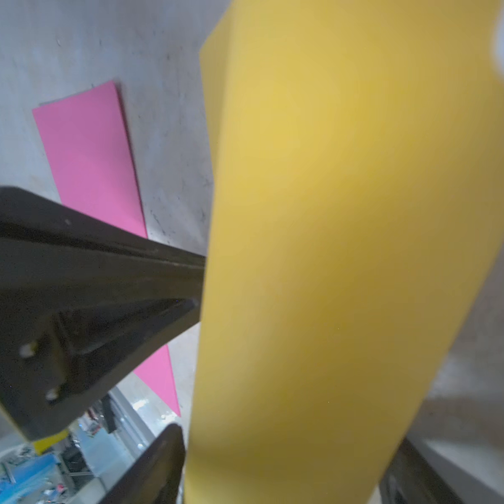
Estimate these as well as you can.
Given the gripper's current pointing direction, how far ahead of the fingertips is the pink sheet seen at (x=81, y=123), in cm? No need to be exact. Approx. 13 cm.
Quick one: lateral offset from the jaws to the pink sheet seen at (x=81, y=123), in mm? Just about 126 mm left.
